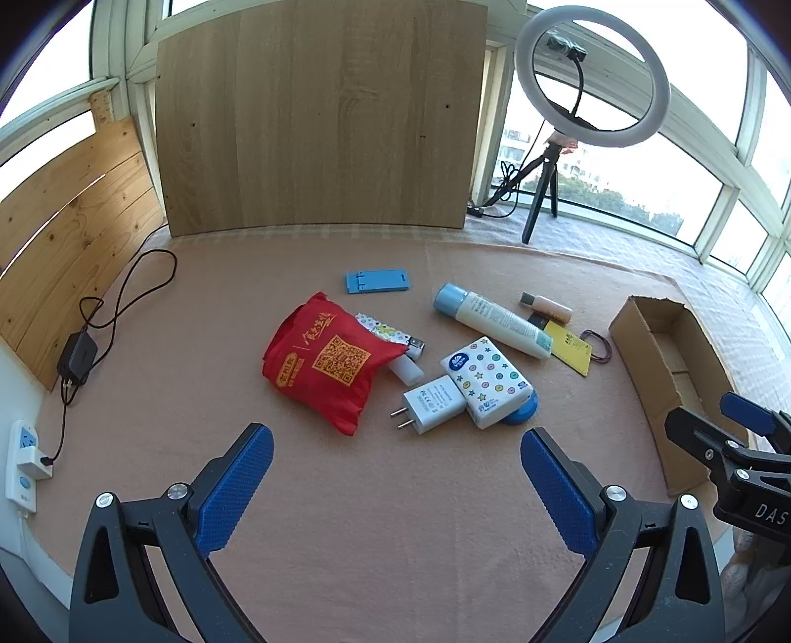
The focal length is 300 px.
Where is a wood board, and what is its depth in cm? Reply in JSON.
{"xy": [295, 110], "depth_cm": 34.3}
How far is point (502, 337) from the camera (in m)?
0.312
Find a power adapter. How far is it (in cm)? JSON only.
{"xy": [429, 405], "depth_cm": 25.0}
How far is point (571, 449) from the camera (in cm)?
24.8
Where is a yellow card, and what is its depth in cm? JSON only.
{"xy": [569, 349], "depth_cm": 32.6}
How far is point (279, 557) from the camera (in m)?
0.176
